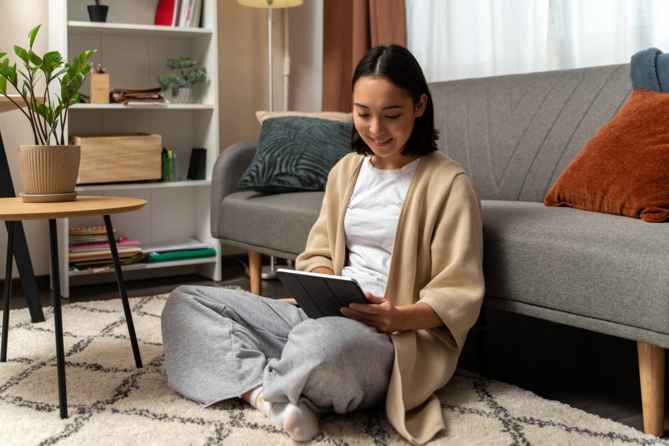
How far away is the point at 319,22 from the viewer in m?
3.59

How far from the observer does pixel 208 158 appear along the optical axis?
314cm

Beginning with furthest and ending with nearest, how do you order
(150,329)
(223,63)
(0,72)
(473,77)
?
(223,63) > (473,77) > (150,329) > (0,72)

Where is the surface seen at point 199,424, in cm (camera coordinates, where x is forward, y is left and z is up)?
(142, 27, -40)

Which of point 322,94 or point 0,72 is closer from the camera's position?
point 0,72

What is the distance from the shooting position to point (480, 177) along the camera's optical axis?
7.79 ft

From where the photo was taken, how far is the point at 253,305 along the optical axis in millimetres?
1643

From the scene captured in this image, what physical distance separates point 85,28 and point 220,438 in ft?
6.83

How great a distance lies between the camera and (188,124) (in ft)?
10.9

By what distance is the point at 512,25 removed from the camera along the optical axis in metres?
2.64

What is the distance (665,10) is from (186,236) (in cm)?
221

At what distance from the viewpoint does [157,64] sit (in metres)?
3.21

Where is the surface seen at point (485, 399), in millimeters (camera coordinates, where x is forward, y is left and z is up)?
(1562, -333, -388)

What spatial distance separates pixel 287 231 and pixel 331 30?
1.46m

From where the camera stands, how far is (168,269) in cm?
330

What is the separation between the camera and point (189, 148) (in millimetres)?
3330

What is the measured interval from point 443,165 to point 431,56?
5.27 ft

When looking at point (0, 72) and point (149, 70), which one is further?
point (149, 70)

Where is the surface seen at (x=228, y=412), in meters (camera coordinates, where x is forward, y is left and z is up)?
(1.48, 0.22, -0.39)

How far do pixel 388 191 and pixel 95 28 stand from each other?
6.03 feet

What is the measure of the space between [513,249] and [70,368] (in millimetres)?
1120

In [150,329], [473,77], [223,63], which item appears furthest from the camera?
[223,63]
